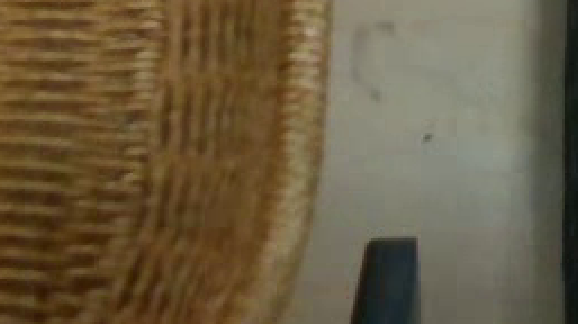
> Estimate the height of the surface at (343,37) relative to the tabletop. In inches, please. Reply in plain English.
Its height is 0.0 inches.
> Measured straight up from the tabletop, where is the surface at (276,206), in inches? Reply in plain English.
It's 3.0 inches up.
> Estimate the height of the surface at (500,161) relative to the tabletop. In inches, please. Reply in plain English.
It's 0.0 inches up.
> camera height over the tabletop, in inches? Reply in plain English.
The camera is at 13.3 inches.
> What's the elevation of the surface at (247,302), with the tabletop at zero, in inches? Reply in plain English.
It's 2.8 inches up.
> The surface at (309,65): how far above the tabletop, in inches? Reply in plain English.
Its height is 3.0 inches.
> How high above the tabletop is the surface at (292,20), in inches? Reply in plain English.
It's 3.0 inches up.
